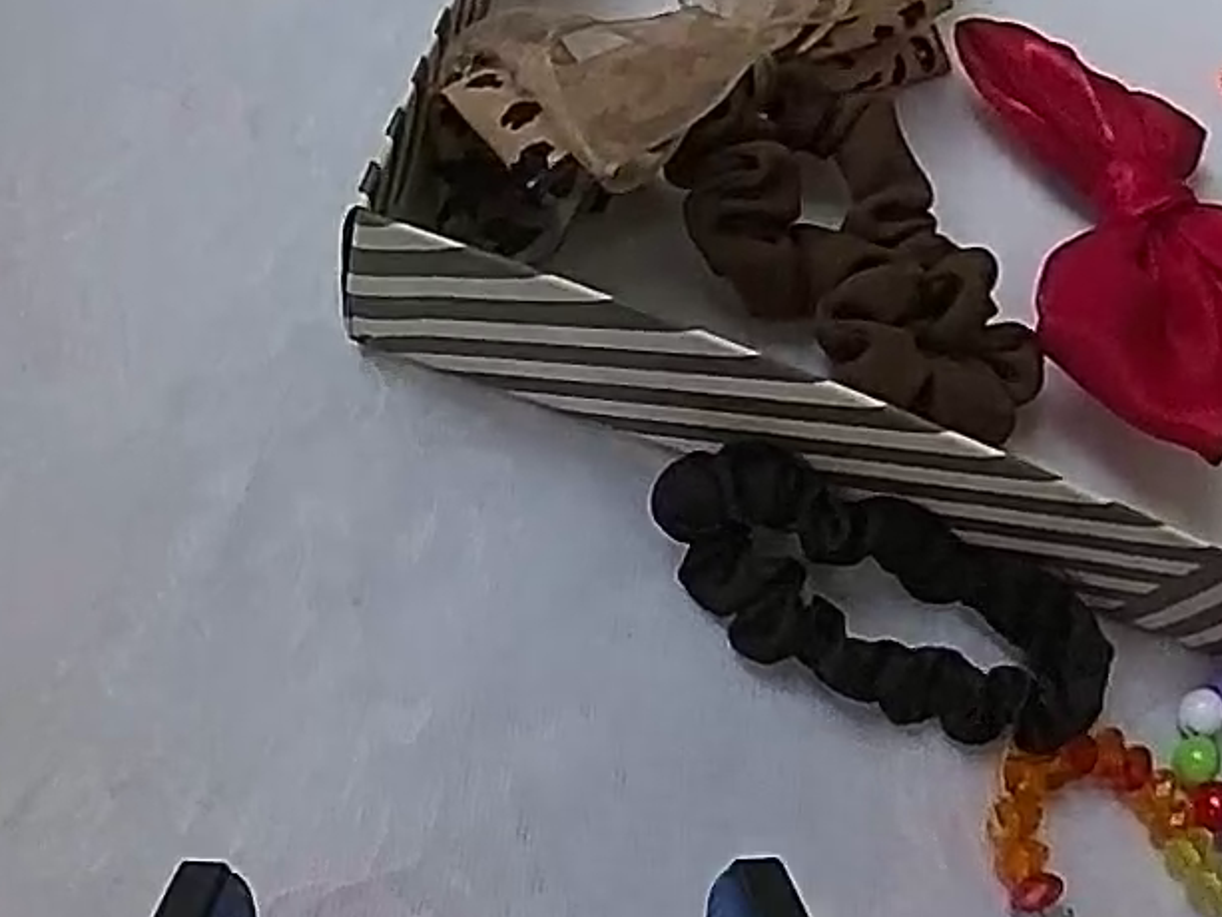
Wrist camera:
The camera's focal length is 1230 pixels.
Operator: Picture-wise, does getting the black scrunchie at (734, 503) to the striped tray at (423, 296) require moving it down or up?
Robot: up
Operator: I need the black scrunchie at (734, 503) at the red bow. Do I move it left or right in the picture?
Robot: right
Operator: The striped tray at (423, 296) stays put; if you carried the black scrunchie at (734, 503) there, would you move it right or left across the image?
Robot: left
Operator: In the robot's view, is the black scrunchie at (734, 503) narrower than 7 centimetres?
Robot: yep
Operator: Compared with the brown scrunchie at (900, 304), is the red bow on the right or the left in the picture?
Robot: right
